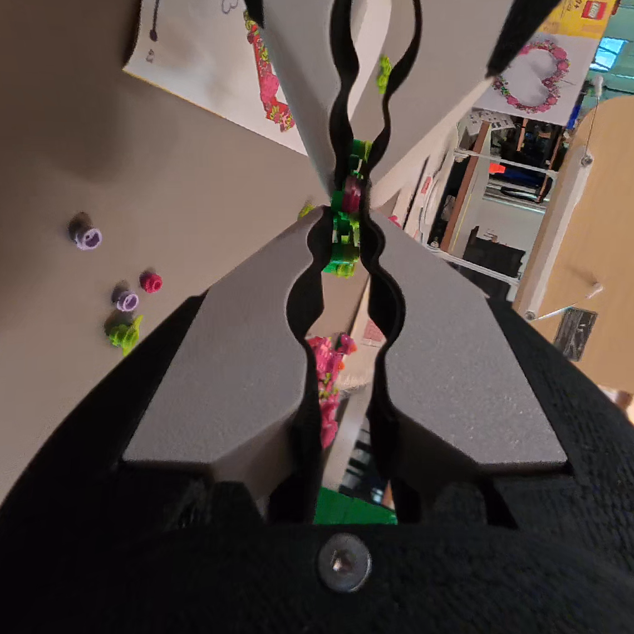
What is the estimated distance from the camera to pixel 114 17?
0.388 feet

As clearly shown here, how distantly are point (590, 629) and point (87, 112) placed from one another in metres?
0.150

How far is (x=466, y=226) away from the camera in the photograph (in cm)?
202.9

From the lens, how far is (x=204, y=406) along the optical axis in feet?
0.254

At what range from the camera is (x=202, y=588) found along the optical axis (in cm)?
5.4

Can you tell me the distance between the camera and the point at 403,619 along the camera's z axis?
5.1 cm

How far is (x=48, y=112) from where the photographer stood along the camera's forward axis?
0.377 feet

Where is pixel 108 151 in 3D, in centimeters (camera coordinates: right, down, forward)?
(-6.3, -5.2, 13.5)

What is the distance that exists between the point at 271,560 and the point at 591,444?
4.8 centimetres

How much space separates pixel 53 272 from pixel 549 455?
0.446 ft

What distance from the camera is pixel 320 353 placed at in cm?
33.5

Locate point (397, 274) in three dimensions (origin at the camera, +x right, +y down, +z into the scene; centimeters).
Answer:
(1.9, -1.1, 10.1)

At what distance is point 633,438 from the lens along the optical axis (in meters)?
0.067

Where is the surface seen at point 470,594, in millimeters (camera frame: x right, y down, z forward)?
(17, 29, 52)

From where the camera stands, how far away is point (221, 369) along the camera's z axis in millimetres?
83
